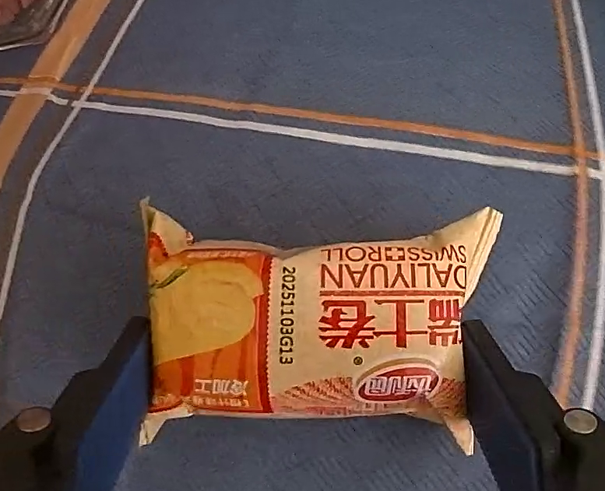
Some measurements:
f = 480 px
Prompt: How far back from the lens is point (473, 380)?
1: 0.166 m
2: 0.098 m
Response: 2

Prompt: Which of these two is further from the camera: point (271, 225), point (174, 303)?
1: point (271, 225)
2: point (174, 303)
Response: 1

Prompt: From point (435, 405), how far is point (129, 103)?
1: 0.090 m
2: 0.150 m
Response: 2

